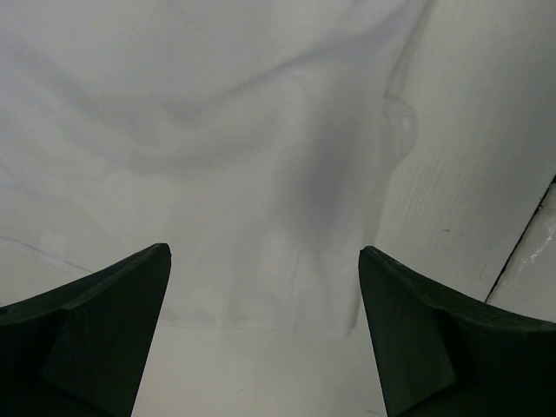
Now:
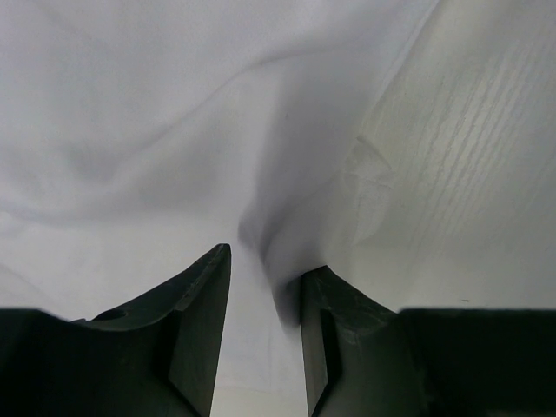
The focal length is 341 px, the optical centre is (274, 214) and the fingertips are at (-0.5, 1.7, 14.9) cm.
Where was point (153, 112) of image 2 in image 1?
[229, 77]
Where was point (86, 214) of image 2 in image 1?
[164, 159]
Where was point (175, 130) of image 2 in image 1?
[240, 92]
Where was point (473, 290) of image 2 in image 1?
[453, 220]
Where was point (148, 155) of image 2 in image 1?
[220, 109]
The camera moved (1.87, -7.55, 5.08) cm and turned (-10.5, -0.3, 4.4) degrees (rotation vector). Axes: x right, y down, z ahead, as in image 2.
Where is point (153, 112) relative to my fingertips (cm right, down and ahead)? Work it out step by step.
Match in image 1: (229, 77)
Lens distortion: small
Without the rotation = (229, 77) rotated by (10.5, 0.3, -4.4) degrees = (213, 2)
Shift in y = 2 - 112 = -110 px
Pixels from centre = 2 - 214 = -212 px
Depth = (focal length * move down - pixels from centre * move ahead) / shift = (341 * (-7.55) - (-212) * 5.08) / (-110) = (-2574.55 - (-1076.96)) / (-110) = -1497.59 / (-110) = 13.6 cm
Right of the camera = (x - centre x) * depth / focal length = (153 - 274) * 13.6 / 341 = -4.8 cm
Down from the camera = (y - centre y) * depth / focal length = (112 - 214) * 13.6 / 341 = -4.1 cm
From the fingertips = (right, down, depth) - fingertips = (-4.8, -4.1, 13.6) - (-0.5, 1.7, 14.9) = (-4.3, -5.8, -1.3) cm
Would closing now pinch that exact spot? no
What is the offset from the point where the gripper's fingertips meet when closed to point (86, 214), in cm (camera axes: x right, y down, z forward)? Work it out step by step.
Match in image 1: (164, 159)
Lens distortion: small
Without the rotation = (164, 159) rotated by (10.5, 0.3, -4.4) degrees = (154, 102)
Shift in y = 102 - 214 = -112 px
Pixels from centre = 102 - 214 = -112 px
Depth = (focal length * move down - pixels from centre * move ahead) / shift = (341 * (-7.55) - (-112) * 5.08) / (-112) = (-2574.55 - (-568.96)) / (-112) = -2005.59 / (-112) = 17.9 cm
Right of the camera = (x - centre x) * depth / focal length = (86 - 274) * 17.9 / 341 = -9.9 cm
Down from the camera = (y - centre y) * depth / focal length = (214 - 214) * 17.9 / 341 = 0.0 cm
From the fingertips = (right, down, depth) - fingertips = (-9.9, 0.0, 17.9) - (-0.5, 1.7, 14.9) = (-9.4, -1.7, 3.0) cm
Would closing now pinch that exact spot? no
